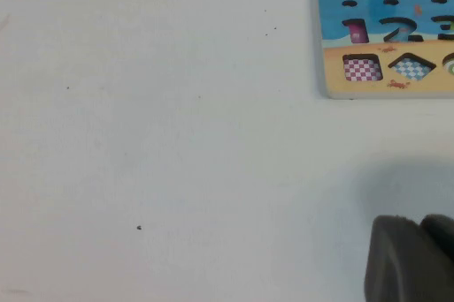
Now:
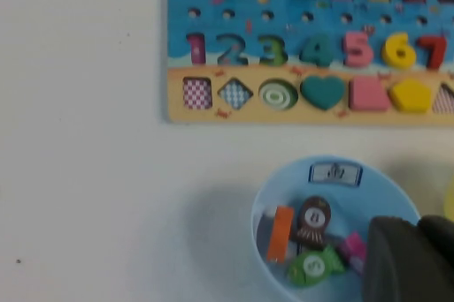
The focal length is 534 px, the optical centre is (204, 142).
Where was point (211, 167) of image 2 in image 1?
[391, 138]
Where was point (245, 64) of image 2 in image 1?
[420, 40]
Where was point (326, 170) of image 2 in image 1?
out of view
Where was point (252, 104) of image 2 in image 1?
[437, 75]
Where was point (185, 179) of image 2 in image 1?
[356, 151]
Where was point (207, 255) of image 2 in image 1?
hidden
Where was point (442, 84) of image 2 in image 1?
out of view
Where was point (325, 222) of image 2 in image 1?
out of view
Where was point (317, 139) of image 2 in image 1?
out of view
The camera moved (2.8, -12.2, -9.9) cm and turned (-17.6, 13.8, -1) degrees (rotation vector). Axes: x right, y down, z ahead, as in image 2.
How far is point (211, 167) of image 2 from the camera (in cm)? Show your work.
Match in image 1: (391, 138)
Lens distortion: small
Without the rotation = (391, 138) rotated by (17.6, -13.8, 1) degrees = (262, -26)
Parallax in y = -26 - 167 = -193 px
Pixels from centre = -26 - 142 = -168 px
Depth = (focal length × move down - pixels from centre × move ahead) / parallax = (534 × (-12.2) - (-168) × (-9.9)) / (-193) = (-6514.8 - 1663.2) / (-193) = -8178 / (-193) = 42.4 cm
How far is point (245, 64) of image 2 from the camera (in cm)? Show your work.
Match in image 1: (420, 40)
Lens distortion: small
Without the rotation = (420, 40) rotated by (17.6, -13.8, 1) degrees = (299, -130)
Parallax in y = -130 - 64 = -194 px
Pixels from centre = -130 - 142 = -272 px
Depth = (focal length × move down - pixels from centre × move ahead) / parallax = (534 × (-12.2) - (-272) × (-9.9)) / (-194) = (-6514.8 - 2692.8) / (-194) = -9207.6 / (-194) = 47.5 cm
